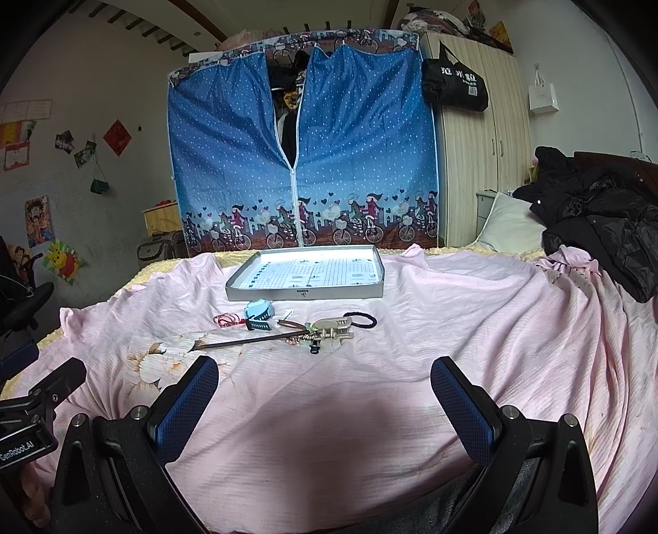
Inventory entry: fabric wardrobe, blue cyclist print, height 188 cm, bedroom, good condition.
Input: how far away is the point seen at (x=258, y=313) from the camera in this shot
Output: Maybe 43.2 centimeters.
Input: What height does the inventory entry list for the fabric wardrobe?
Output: The entry lists a height of 188 cm.
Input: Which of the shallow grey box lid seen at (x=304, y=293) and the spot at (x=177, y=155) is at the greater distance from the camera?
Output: The spot at (x=177, y=155) is further away.
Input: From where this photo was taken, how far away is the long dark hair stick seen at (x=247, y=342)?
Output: Depth: 33.3 centimeters.
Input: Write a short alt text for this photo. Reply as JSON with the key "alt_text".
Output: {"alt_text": "A bed covered with a pink sheet, with a shallow box and a few small accessories on it, in front of a wardrobe with blue patterned curtains."}
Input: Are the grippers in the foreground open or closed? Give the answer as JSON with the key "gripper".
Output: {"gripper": "open"}
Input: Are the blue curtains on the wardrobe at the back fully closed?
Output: No, they are parted near the top, showing some of what's inside.
